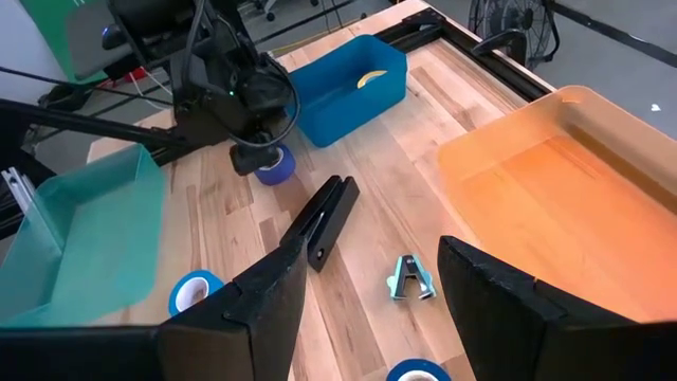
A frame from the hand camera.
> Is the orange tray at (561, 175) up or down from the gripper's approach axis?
Down.
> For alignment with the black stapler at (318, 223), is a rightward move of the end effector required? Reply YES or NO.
NO.
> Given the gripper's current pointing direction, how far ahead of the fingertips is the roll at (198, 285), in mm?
244 mm.
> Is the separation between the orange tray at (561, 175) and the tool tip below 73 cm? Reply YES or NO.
YES.
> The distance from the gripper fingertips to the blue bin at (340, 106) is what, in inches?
16.0 in.
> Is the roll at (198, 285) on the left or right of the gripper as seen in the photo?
Left.
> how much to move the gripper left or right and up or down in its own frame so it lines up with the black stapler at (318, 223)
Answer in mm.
Left by 42 mm, down by 125 mm.
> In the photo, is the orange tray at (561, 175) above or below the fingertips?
Above.
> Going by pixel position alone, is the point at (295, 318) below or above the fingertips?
Below.
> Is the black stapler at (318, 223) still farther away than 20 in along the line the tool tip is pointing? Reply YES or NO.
NO.
